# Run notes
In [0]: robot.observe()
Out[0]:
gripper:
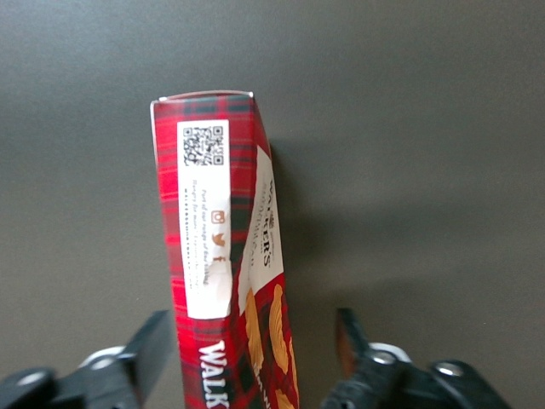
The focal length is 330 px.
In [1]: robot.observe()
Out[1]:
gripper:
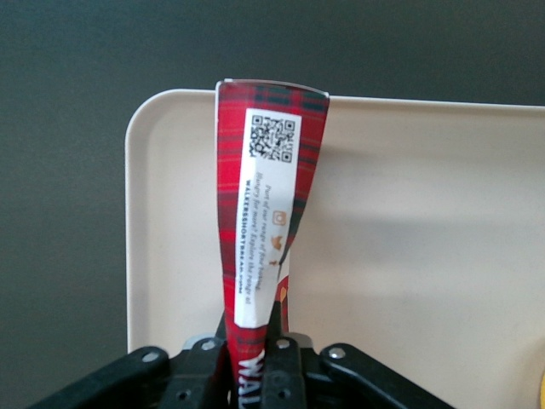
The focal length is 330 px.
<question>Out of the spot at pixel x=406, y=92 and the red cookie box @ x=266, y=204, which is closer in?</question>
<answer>the red cookie box @ x=266, y=204</answer>
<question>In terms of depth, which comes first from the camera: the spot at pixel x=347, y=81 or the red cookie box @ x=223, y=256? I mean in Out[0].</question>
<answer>the red cookie box @ x=223, y=256</answer>
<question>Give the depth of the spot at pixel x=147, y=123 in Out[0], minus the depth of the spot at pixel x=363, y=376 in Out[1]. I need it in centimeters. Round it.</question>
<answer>14 cm</answer>
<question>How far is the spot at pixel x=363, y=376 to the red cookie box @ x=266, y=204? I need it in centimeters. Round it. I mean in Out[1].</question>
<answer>6 cm</answer>
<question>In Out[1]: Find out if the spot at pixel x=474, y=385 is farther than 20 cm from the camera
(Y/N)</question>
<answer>Y</answer>
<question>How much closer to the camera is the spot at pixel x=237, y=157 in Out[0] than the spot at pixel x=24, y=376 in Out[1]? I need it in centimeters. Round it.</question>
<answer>10 cm</answer>
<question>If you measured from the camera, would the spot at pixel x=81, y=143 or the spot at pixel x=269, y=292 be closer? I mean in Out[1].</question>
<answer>the spot at pixel x=269, y=292</answer>
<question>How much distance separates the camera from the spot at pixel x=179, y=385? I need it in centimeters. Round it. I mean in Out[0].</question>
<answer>23 cm</answer>
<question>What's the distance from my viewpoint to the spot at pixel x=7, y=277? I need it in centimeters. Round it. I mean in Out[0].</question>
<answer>24 cm</answer>
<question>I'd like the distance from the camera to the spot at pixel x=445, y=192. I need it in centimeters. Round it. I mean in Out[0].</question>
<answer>22 cm</answer>
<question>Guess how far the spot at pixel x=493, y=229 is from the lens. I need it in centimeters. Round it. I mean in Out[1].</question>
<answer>24 cm</answer>
